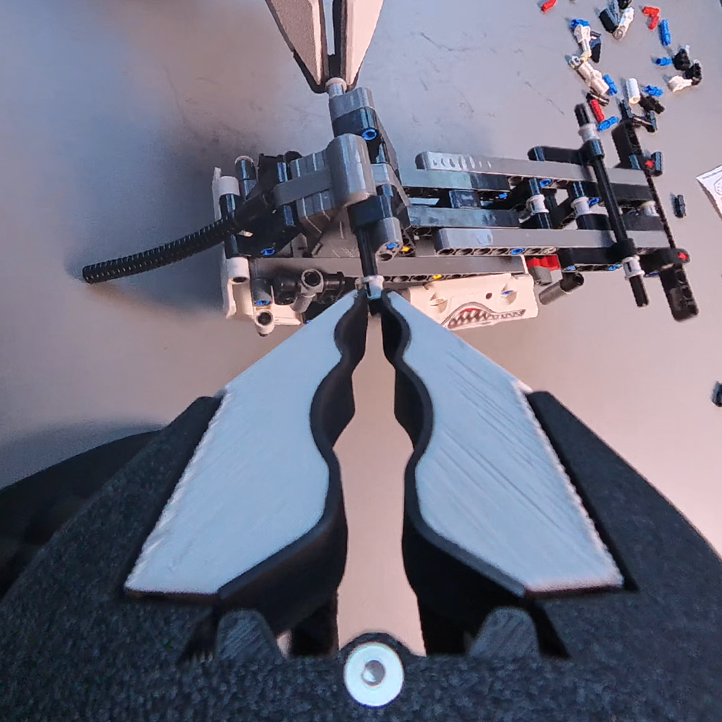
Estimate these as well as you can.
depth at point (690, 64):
0.39 metres
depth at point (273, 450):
0.08 metres
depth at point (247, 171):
0.19 metres
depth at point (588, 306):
0.29 metres
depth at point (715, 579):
0.06 metres
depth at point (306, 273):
0.18 metres
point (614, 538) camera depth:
0.07 metres
